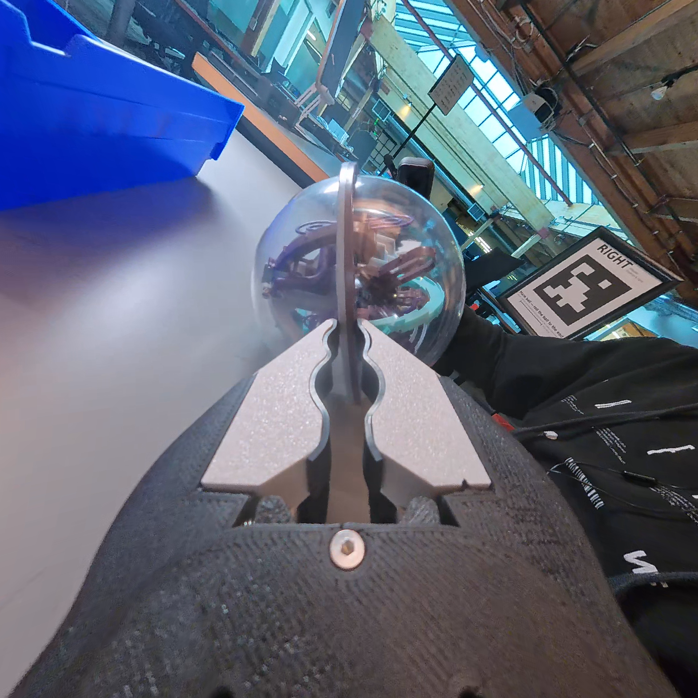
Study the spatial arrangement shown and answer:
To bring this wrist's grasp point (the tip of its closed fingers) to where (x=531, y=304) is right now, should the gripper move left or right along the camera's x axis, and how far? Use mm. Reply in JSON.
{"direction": "right", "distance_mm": 527}

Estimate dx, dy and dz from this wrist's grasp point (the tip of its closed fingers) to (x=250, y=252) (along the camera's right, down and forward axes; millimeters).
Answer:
(-112, -95, 182)

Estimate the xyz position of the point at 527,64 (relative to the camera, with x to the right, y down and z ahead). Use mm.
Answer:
(2429, -3870, 3989)

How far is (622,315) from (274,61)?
19.406 feet

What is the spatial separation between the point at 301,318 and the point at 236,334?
92 millimetres

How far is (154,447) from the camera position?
0.139 meters

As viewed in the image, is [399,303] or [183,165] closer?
[399,303]

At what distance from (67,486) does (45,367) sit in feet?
0.187

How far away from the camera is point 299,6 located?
4.492 meters

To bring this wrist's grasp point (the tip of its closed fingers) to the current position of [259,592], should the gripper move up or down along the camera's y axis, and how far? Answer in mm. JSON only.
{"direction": "down", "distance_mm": 52}

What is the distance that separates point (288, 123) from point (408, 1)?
639.6 cm

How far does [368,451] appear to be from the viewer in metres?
0.074

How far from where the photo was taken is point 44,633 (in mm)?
87

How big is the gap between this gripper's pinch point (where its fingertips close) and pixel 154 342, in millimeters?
120

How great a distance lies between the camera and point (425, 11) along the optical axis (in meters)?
4.753

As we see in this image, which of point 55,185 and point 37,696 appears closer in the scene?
point 37,696

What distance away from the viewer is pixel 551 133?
4.274 meters

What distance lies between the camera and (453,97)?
8.376ft

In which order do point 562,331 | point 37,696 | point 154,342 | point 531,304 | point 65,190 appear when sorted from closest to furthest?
point 37,696 < point 154,342 < point 65,190 < point 562,331 < point 531,304

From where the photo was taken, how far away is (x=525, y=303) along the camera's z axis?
85.9 cm

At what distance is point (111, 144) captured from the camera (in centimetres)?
20.2

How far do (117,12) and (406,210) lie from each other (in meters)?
0.797

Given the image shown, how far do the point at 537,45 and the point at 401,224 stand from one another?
5.928m

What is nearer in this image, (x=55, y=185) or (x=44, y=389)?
(x=44, y=389)

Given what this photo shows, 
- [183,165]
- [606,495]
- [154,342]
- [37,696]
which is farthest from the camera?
[183,165]

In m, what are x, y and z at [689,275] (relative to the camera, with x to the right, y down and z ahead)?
(5.687, -1.225, 4.897)

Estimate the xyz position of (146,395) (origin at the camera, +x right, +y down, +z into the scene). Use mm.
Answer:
(-105, 24, 152)
